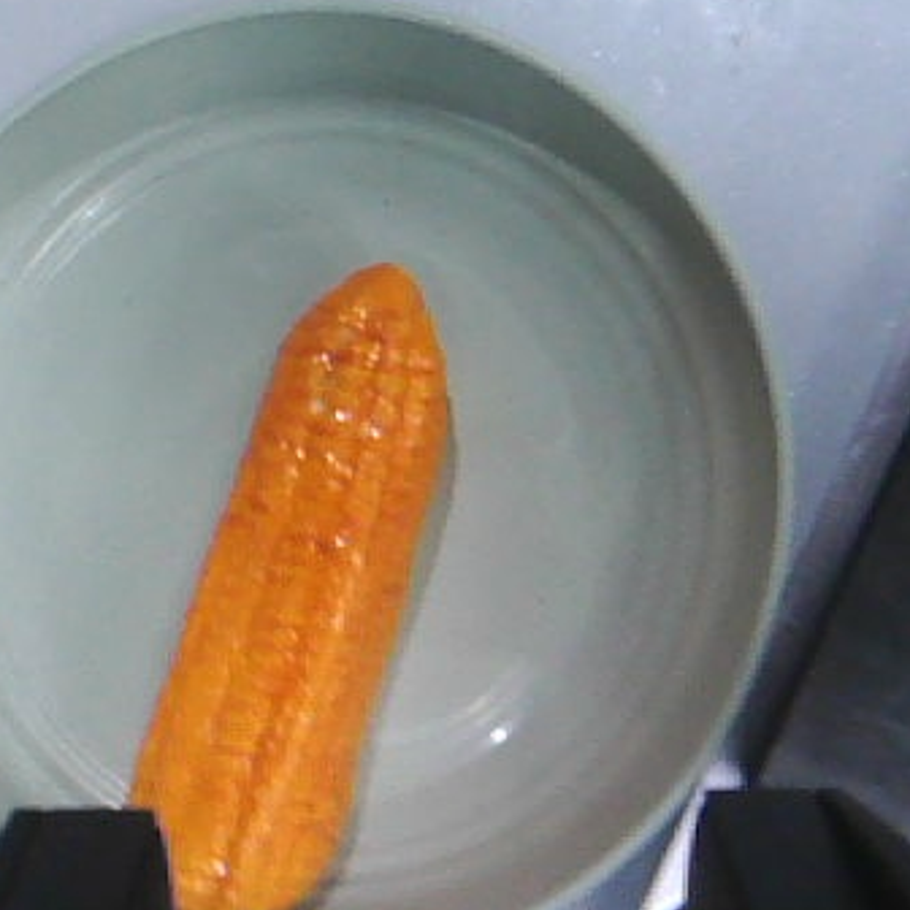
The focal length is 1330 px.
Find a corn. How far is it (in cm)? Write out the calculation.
Position in the image: (250, 754)
Edge pixels: (201, 573), (397, 625)
Size in the image = √((397 - 201)² + (625 - 573)²) = 203 px
Real size ≈ 3.9 cm
Distance = focal length · real size / size in the image = 1330 · 3.9 / 203 = 25.6 cm
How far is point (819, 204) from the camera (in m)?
0.27
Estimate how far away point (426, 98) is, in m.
0.27
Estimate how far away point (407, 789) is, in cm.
28.0
